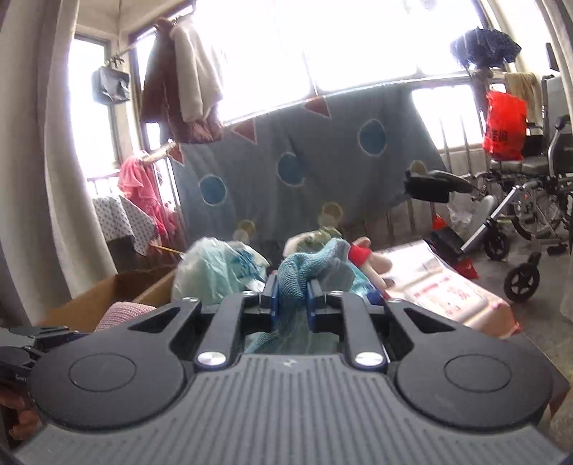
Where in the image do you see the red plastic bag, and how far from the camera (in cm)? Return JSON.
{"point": [505, 125], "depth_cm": 87.5}
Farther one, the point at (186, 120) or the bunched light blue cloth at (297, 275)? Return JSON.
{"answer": "point at (186, 120)"}
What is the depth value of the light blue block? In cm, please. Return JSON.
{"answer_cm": null}
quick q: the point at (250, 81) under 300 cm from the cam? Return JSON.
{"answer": true}
